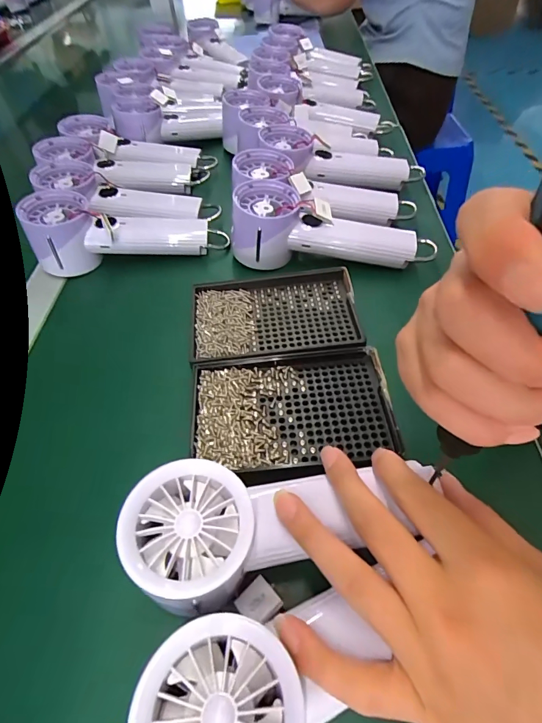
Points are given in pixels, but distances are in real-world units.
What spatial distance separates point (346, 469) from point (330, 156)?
378mm

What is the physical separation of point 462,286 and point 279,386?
0.172 meters

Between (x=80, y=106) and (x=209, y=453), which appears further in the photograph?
(x=80, y=106)

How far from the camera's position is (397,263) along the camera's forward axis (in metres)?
0.367

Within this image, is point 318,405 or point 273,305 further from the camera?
point 273,305

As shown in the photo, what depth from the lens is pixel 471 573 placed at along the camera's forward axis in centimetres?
15.4

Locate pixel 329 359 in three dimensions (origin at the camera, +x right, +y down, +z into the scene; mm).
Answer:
(46, -1, 298)

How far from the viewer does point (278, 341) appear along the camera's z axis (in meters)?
0.317

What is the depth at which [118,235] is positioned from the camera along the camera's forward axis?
0.385 m

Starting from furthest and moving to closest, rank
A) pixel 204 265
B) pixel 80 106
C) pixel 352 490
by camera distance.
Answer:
pixel 80 106 → pixel 204 265 → pixel 352 490

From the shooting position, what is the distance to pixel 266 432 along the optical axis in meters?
0.263

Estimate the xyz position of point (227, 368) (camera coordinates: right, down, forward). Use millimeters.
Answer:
(-33, 5, 293)

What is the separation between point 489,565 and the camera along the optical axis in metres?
0.153

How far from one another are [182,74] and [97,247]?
17.97 inches

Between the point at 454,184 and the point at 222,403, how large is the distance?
46.87 inches

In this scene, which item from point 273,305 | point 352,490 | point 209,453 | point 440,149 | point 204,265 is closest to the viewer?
point 352,490

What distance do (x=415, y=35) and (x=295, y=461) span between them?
101.2 centimetres

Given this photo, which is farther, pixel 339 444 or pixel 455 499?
pixel 339 444

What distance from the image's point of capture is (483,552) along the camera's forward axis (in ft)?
0.517

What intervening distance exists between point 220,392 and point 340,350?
9.6 centimetres

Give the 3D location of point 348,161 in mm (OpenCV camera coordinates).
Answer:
(90, -232, 448)

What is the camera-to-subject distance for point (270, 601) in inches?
8.11

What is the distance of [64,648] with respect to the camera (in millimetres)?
417
